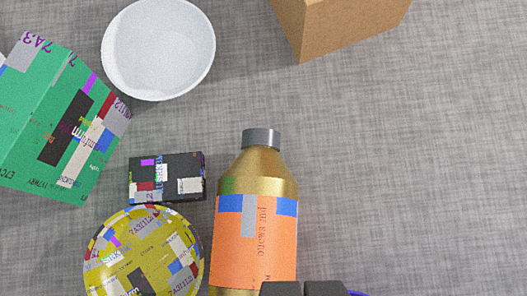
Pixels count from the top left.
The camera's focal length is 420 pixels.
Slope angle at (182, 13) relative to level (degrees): 56
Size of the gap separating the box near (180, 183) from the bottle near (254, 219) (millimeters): 14
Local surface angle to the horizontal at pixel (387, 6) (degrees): 90
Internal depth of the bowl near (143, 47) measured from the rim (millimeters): 24
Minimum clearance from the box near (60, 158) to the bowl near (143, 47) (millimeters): 8
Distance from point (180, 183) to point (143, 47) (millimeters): 133
